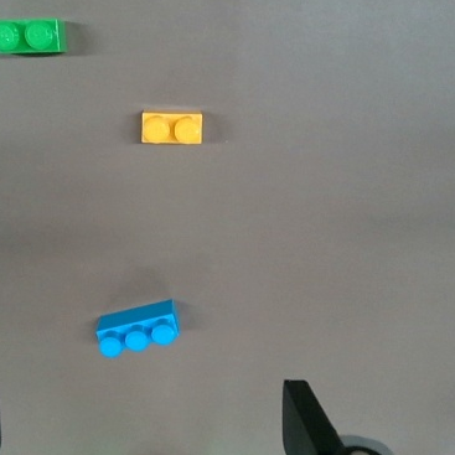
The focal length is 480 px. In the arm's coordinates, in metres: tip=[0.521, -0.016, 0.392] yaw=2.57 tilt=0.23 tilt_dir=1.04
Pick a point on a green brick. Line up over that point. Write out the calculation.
Green brick: pixel (16, 36)
Going straight down, the gripper lands at: (160, 154)
Error right in the picture ≈ -0.131 m
Error up in the picture ≈ 0.128 m
Picture right, in the arm's axes = (cos(yaw), sin(yaw)) = (cos(2.57), sin(2.57)) = (-0.841, 0.541)
Picture up, in the arm's axes = (-sin(yaw), cos(yaw)) = (-0.541, -0.841)
Move = error right * picture right + error up * picture up = -0.131 * (-0.841, 0.541) + 0.128 * (-0.541, -0.841) = (0.041, -0.179) m
Target = tip + move = (0.521, -0.016) + (0.041, -0.179) = (0.562, -0.195) m
Length of the move = sqrt(0.041^2 + (-0.179)^2) = 0.184 m
Lined up before the move (within 0.02 m)? 0.184 >= 0.02, so no
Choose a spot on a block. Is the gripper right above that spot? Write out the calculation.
Block: pixel (138, 327)
Going straight down, the gripper lands at: (160, 154)
Error right in the picture ≈ -0.031 m
Error up in the picture ≈ -0.197 m
Picture right, in the arm's axes = (cos(yaw), sin(yaw)) = (cos(2.57), sin(2.57)) = (-0.841, 0.541)
Picture up, in the arm's axes = (-sin(yaw), cos(yaw)) = (-0.541, -0.841)
Move = error right * picture right + error up * picture up = -0.031 * (-0.841, 0.541) + (-0.197) * (-0.541, -0.841) = (0.133, 0.149) m
Target = tip + move = (0.521, -0.016) + (0.133, 0.149) = (0.654, 0.133) m
Length of the move = sqrt(0.133^2 + 0.149^2) = 0.200 m
Lined up (within 0.02 m)? 0.200 >= 0.02, so no
